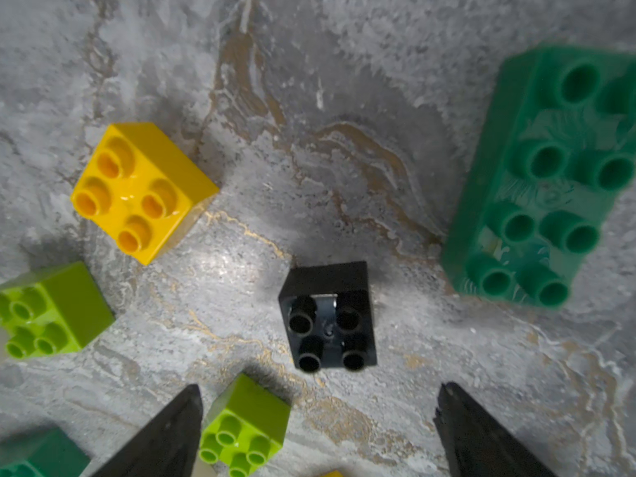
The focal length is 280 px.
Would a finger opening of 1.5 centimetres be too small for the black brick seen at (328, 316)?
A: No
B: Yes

B

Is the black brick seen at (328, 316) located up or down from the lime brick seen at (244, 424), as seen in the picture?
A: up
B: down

A

